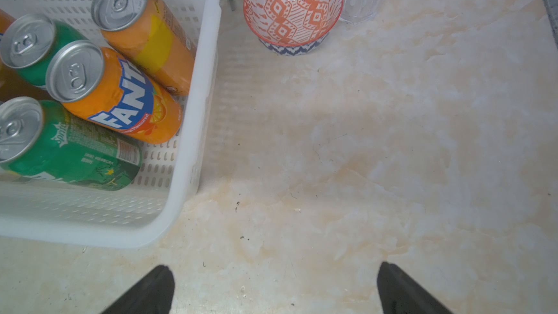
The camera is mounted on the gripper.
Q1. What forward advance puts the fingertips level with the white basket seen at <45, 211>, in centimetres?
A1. Projected onto the approach axis, the distance from the fingertips to the white basket seen at <45, 211> comes to 7.7cm.

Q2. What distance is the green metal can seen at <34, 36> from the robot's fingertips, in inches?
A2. The distance separating the green metal can seen at <34, 36> from the fingertips is 10.7in.

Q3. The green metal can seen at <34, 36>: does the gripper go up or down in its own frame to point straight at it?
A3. To aim directly at the green metal can seen at <34, 36>, the end effector must shift, in its own frame, up.

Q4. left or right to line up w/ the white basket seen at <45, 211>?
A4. The lateral correction needed for the white basket seen at <45, 211> is to the left.

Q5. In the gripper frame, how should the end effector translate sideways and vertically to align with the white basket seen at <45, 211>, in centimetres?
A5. The in-plane displacement from the gripper axis to the white basket seen at <45, 211> amounts to 20.0cm left and 4.4cm down.

